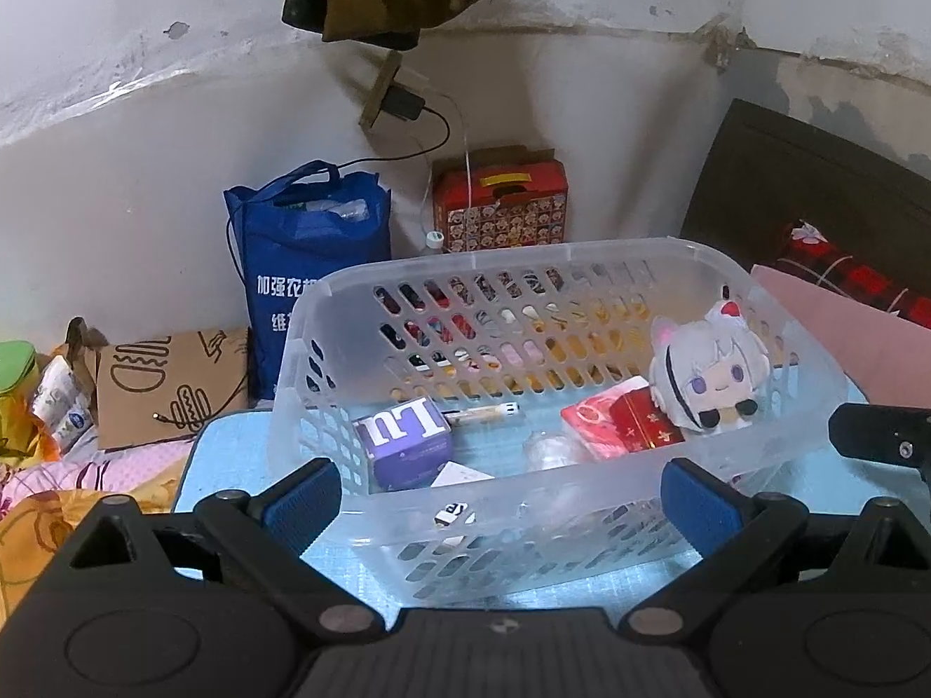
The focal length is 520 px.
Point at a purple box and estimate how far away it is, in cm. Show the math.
Pixel: (408, 441)
Endpoints: (368, 461), (450, 431)
Size in the image = √((450 - 368)² + (461 - 431)²) = 87 px
Actual size ≈ 5.4 cm
Distance from the camera = focal length · actual size / size in the image = 520 · 5.4 / 87 = 32.3 cm
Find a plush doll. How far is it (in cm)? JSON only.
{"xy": [711, 365], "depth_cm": 27.5}
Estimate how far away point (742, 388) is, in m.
0.270
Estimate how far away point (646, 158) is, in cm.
111.8
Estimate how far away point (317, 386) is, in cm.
27.5
